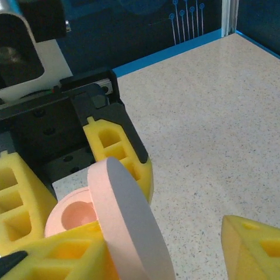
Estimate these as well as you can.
Operator: Estimate the vertical offset, in the gripper's own frame, from the end-effector axis to the lid @ (128, 222). In m, please. Reply in plain English.
Robot: In the wrist view, the vertical jog that puts the tool tip in line with the lid @ (128, 222) is 0.017 metres up.
Operator: Lateral offset direction of the lid @ (128, 222) relative to the TCP: left or right? Reply in plain English.
Robot: The lid @ (128, 222) is positioned to the gripper's left.
